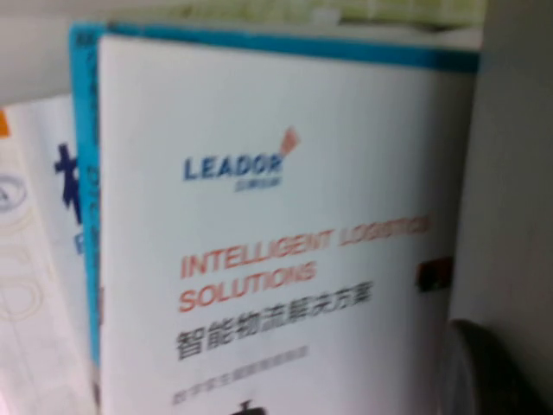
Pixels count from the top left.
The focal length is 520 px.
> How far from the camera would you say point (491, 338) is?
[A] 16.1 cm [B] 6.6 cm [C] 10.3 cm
[C]
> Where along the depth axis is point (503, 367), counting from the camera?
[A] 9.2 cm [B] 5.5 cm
[A]
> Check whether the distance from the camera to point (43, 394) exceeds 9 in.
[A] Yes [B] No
[B]
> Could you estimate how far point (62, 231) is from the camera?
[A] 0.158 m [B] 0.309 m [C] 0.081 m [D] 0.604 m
[A]
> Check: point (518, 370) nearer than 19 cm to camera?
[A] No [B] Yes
[B]
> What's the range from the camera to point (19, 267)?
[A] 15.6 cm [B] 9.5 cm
[A]
